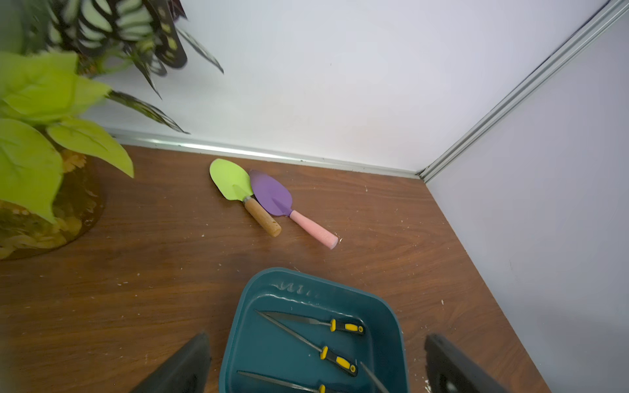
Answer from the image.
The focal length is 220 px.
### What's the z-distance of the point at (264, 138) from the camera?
Maybe 48.5 cm.

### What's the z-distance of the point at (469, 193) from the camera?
Maybe 67.2 cm.

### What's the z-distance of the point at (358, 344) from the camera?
Maybe 35.9 cm.

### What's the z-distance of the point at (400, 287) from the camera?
Maybe 47.7 cm.

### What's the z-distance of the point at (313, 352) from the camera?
Maybe 32.7 cm.

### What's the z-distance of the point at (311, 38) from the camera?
Maybe 35.0 cm.

